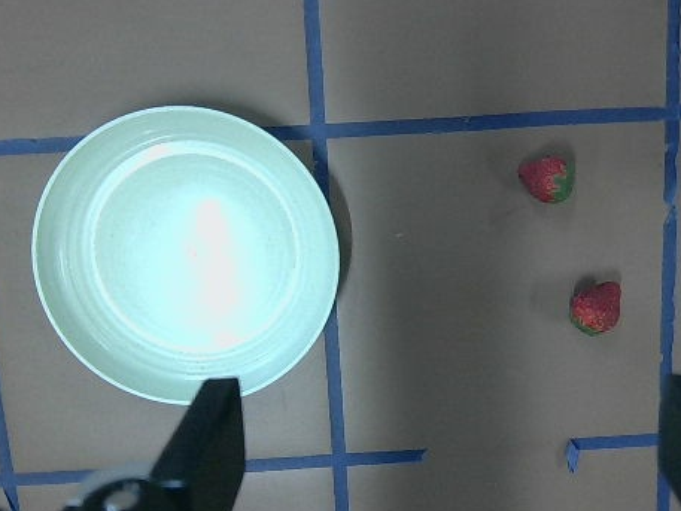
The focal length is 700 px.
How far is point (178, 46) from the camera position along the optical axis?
0.453 meters

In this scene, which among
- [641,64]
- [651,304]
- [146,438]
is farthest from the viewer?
[146,438]

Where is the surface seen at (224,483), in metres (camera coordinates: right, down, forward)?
(-0.022, 0.043, 0.135)

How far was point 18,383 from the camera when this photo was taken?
0.509 meters

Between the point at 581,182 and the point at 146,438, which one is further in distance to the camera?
the point at 146,438

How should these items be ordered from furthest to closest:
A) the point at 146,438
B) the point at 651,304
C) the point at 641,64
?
the point at 146,438 → the point at 651,304 → the point at 641,64

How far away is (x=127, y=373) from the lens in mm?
483

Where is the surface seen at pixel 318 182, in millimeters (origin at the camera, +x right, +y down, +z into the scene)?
(-15, -49, 467)

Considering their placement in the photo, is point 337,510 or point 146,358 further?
point 337,510

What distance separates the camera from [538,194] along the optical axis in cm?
43.9

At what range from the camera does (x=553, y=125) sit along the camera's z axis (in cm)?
45.2

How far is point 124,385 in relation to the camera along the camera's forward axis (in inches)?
18.89

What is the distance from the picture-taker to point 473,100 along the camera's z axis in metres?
0.450

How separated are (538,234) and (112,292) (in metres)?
0.290

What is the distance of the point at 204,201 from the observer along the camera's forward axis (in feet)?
1.538

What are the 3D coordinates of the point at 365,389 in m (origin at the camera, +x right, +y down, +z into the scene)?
(0.018, 0.095, 0.498)

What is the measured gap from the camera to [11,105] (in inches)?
18.35

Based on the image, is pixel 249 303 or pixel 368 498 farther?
pixel 368 498

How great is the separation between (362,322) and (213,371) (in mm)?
106

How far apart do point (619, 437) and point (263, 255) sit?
28.8cm

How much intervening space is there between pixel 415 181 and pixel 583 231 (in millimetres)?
121

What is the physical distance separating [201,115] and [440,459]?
11.49 inches

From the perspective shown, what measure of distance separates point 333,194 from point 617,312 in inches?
8.06
